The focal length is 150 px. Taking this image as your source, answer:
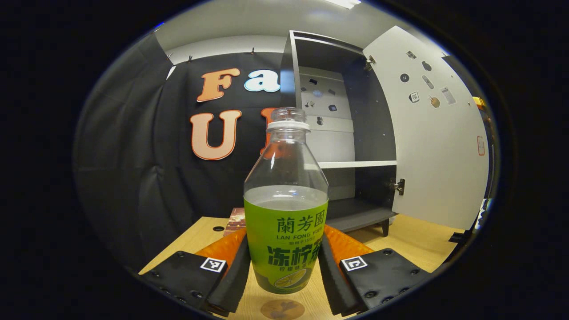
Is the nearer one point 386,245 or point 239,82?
point 386,245

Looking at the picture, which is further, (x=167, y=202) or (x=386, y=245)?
(x=167, y=202)

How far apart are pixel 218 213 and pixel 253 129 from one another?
0.57 metres

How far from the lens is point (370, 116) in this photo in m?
0.50

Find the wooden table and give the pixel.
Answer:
[418, 242]

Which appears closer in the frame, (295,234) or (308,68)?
(295,234)

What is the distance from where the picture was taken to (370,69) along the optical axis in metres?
0.40

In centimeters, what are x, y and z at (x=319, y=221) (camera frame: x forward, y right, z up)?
(9.0, 2.6, -4.9)

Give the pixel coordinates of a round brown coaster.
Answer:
(282, 309)

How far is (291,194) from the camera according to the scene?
0.09 meters

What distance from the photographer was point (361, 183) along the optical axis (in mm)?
575

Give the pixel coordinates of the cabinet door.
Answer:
(438,142)

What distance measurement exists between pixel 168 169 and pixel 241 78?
78.2 cm

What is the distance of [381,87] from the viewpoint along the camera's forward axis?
15.24 inches

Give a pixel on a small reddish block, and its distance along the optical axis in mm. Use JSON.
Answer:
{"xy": [235, 220], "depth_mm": 429}

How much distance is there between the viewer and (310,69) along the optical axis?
0.63m

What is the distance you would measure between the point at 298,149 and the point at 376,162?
345 millimetres

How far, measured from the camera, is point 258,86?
73.8cm

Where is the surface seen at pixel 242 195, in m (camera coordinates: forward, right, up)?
(0.720, -0.224, -0.208)

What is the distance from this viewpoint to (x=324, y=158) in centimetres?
61.8

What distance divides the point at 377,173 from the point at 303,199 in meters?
0.53
